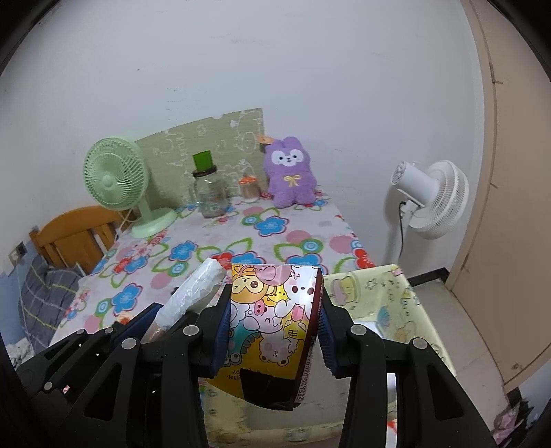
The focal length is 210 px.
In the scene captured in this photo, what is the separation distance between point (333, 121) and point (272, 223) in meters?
0.402

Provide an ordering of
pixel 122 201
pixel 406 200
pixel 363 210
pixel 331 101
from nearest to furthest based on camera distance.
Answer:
pixel 122 201 < pixel 331 101 < pixel 406 200 < pixel 363 210

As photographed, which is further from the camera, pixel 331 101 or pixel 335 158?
pixel 335 158

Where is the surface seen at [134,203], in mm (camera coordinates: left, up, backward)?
(392, 93, -500)

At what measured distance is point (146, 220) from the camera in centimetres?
59.8

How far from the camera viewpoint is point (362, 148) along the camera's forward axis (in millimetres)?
647

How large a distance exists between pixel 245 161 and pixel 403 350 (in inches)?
26.62

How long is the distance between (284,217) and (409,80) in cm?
70.2

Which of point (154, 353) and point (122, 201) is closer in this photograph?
point (154, 353)

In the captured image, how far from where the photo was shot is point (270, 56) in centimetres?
47.4

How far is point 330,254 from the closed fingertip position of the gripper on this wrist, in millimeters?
285

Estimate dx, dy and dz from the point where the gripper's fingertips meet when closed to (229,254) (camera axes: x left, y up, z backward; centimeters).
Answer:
(9.4, -0.1, -30.8)

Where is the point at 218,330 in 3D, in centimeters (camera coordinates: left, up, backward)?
(2.3, -3.8, -7.9)

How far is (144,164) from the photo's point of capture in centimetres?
45.4

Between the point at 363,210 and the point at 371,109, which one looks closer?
the point at 371,109

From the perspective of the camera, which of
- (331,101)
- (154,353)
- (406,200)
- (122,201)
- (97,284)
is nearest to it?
(154,353)

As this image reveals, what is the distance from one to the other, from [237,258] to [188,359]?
0.363 metres

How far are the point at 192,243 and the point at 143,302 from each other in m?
0.195

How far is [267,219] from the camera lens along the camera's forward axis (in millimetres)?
541

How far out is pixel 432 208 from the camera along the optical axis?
534 millimetres

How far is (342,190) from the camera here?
0.730m

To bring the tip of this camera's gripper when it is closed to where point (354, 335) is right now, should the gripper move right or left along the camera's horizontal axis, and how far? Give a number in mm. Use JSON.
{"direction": "right", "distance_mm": 30}

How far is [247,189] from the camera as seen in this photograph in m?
0.624

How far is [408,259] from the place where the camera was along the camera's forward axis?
956mm

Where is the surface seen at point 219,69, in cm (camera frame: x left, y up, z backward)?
(16.6, 51.0, -48.5)

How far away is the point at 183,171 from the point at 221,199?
0.678 feet

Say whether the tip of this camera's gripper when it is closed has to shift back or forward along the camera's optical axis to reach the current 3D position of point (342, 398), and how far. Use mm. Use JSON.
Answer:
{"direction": "forward", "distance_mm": 43}
